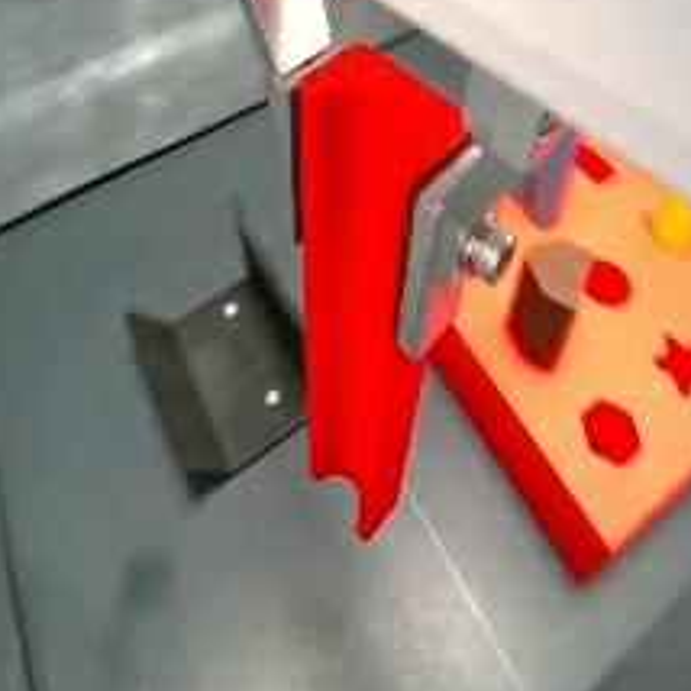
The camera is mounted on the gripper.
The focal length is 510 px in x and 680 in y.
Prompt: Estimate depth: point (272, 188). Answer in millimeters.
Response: 495 millimeters

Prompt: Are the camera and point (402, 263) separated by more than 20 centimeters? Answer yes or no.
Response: No

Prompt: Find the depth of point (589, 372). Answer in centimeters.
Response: 33 centimeters

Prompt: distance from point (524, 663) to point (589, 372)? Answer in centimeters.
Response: 14 centimeters

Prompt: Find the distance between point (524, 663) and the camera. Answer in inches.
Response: 12 inches

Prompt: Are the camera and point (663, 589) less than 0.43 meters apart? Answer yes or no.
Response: Yes

